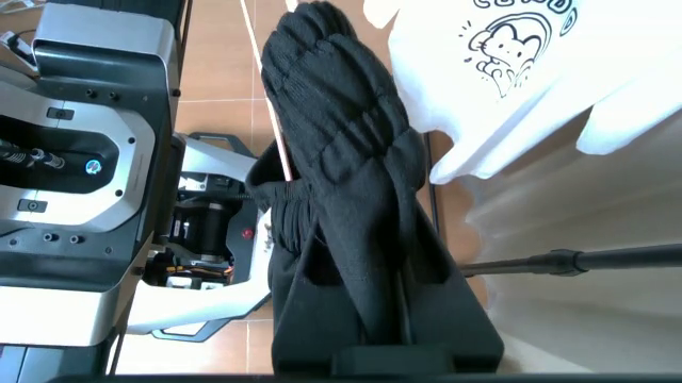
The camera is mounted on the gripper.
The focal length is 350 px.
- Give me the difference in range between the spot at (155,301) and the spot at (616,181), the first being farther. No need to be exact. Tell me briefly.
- 29cm, approximately.
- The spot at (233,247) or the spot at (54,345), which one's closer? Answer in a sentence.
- That's the spot at (54,345).
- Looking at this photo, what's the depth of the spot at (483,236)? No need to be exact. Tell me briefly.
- Close to 120cm.
